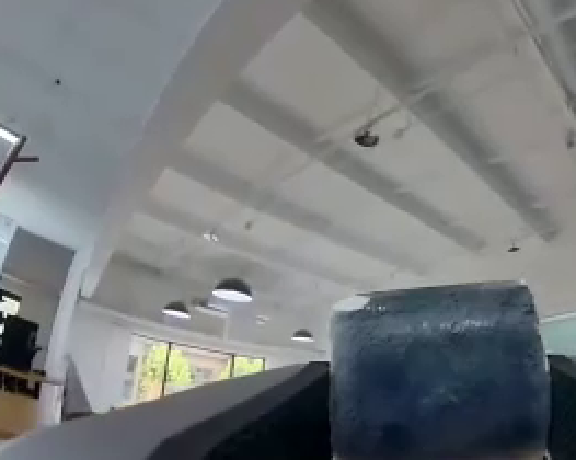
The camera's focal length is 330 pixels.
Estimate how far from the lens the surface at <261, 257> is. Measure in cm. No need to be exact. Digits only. 634
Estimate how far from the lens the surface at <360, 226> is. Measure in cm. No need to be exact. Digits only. 569
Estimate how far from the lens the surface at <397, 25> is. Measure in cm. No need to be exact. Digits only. 233
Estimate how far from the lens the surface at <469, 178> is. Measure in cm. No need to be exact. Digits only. 393
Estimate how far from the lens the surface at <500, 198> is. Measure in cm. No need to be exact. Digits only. 383
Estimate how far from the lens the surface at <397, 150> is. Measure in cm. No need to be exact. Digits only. 380
